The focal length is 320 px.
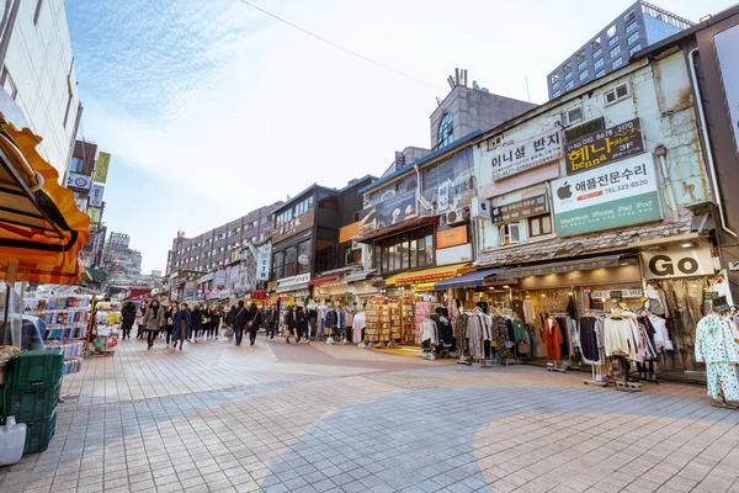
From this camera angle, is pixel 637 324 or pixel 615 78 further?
pixel 615 78

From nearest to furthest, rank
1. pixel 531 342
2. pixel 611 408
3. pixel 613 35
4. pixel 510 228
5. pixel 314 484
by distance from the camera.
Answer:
pixel 314 484, pixel 611 408, pixel 531 342, pixel 510 228, pixel 613 35

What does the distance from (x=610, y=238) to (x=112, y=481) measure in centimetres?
1231

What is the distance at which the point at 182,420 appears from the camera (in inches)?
190

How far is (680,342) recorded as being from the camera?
873 cm

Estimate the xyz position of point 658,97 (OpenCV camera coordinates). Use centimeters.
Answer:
(892, -458, 998)

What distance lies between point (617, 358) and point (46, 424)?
1054cm

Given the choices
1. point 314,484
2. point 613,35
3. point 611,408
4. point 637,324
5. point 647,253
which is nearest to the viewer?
point 314,484

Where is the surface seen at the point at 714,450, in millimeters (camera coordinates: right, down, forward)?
(4323, 2551, 4043)

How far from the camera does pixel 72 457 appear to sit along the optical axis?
11.8 ft

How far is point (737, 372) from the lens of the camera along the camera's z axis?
5.97m

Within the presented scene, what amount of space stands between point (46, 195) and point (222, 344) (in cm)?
1455

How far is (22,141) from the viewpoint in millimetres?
3566

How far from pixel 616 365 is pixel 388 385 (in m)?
5.73

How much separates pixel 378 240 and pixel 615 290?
1310 centimetres

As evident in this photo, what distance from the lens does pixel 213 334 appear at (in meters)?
21.4

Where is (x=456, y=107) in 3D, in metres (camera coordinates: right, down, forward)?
(6.70, -10.69, 24.94)

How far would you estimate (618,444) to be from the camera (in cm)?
416

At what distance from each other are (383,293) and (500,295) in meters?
8.06

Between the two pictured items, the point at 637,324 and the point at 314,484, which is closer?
the point at 314,484

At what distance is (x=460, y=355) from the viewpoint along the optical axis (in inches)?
465

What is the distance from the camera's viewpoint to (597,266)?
9.37 meters

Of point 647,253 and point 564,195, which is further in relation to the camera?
point 564,195
